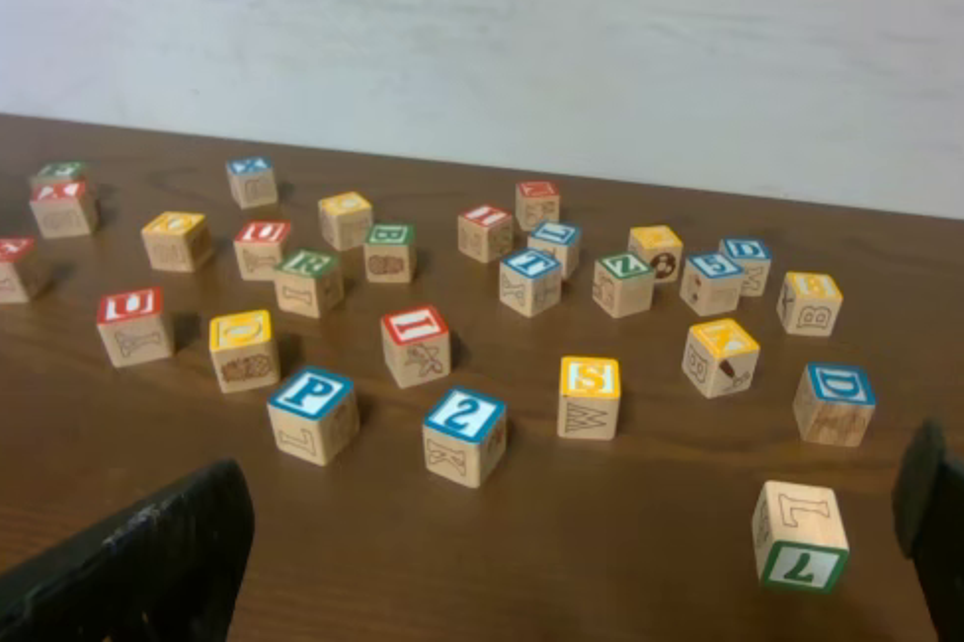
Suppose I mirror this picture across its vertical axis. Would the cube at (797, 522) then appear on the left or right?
Left.
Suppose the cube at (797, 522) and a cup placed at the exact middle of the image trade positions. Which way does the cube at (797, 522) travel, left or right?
Left.
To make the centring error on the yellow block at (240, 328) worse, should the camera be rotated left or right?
Right.
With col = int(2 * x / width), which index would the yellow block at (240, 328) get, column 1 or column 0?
Column 0.
